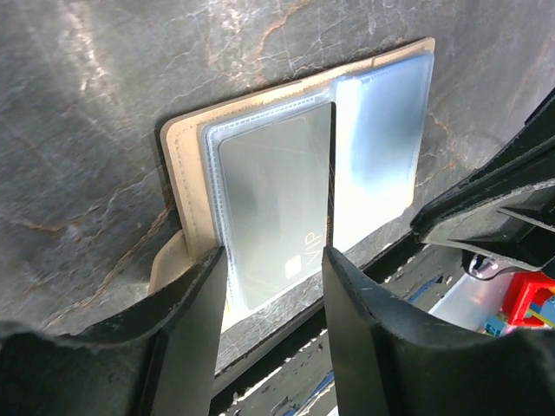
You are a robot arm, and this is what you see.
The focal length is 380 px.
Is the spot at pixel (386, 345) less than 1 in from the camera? no
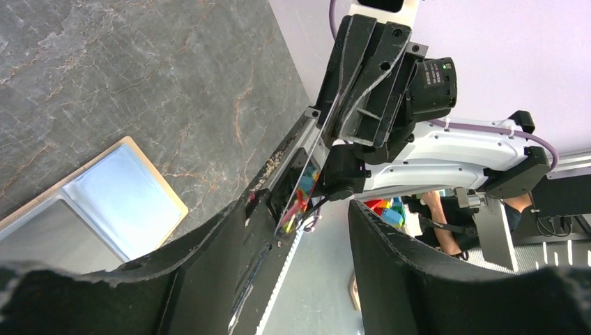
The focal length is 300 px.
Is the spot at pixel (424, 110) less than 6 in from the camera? no
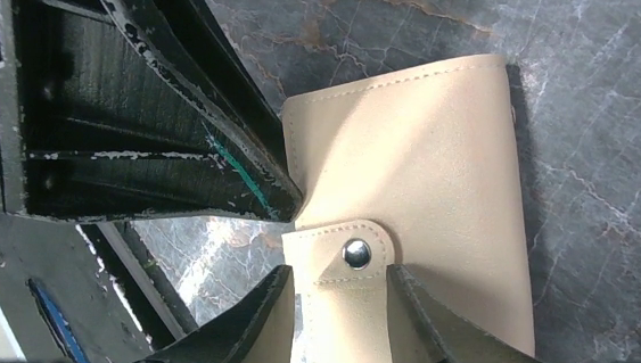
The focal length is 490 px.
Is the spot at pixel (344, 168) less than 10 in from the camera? yes
